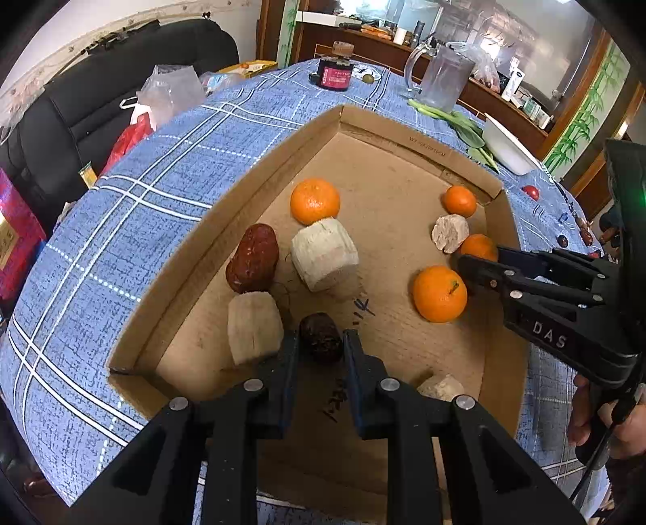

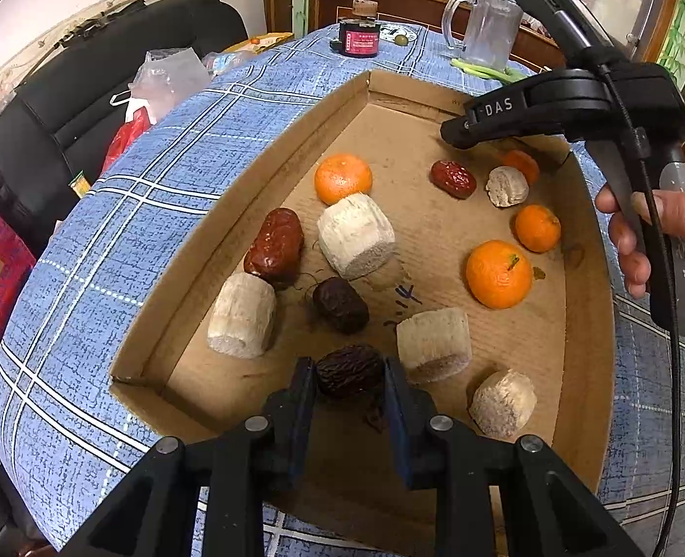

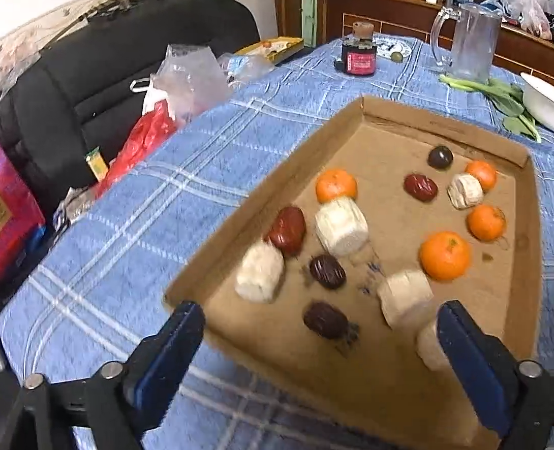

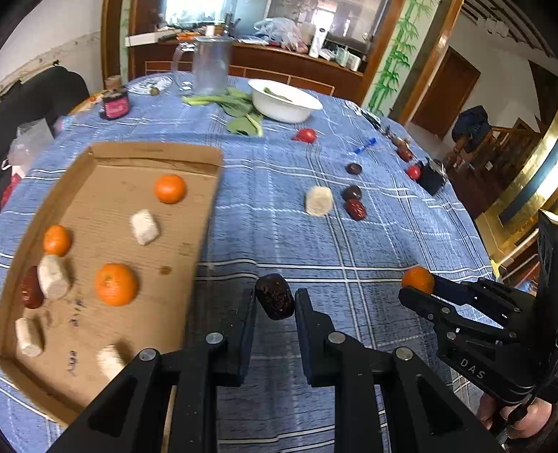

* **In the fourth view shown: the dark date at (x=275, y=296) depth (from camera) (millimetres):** 115
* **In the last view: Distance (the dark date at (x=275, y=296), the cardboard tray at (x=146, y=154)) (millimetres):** 244
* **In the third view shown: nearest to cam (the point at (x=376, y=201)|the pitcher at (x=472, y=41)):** point at (x=376, y=201)
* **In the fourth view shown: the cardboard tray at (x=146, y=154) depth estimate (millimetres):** 236
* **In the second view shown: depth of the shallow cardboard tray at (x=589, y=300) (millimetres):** 135
